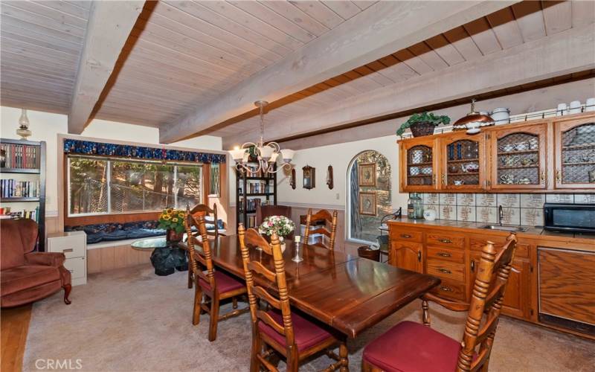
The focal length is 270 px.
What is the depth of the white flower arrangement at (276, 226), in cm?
239.3
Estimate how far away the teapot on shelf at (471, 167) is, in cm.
299.7
